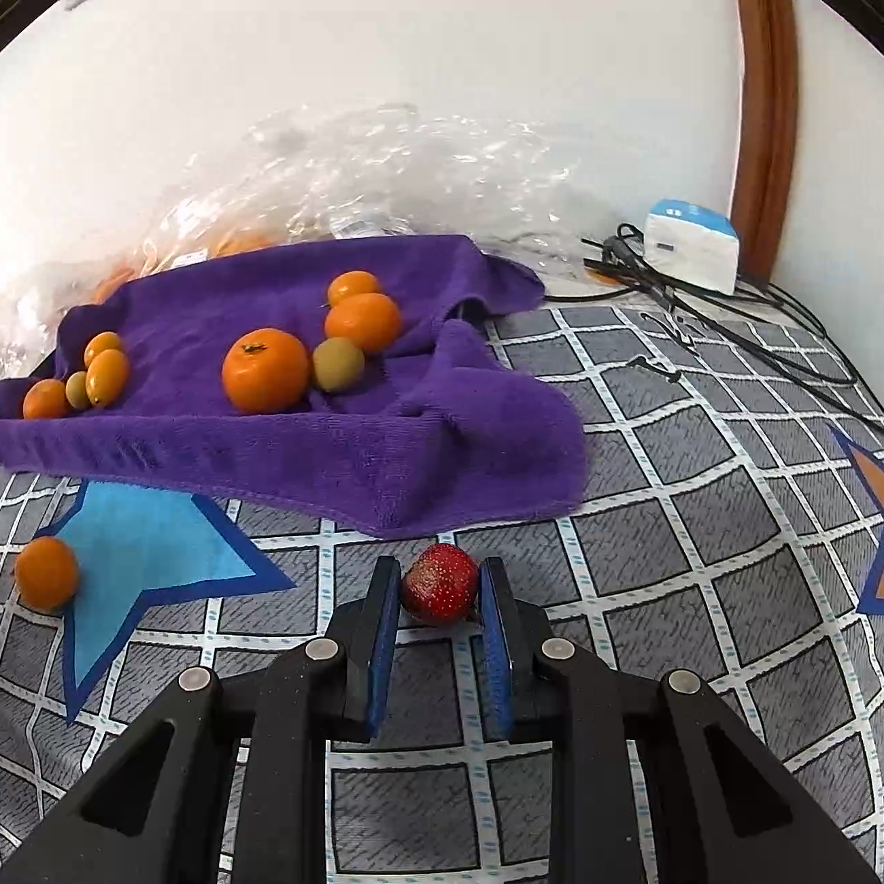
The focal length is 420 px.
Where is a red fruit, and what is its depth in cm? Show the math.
Position in the image: (440, 581)
Edges: (418, 619), (465, 554)
Size in the image = √((465 - 418)² + (619 - 554)²) = 80 px
Real size ≈ 2.3 cm
Depth = focal length · real size / size in the image = 420 · 2.3 / 80 = 12.1 cm
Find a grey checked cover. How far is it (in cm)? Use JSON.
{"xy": [720, 545], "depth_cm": 12.7}
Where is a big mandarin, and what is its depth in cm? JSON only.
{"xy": [266, 366], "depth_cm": 16.8}
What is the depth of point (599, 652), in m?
0.112
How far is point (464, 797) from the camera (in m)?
0.086
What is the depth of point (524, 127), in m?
0.262
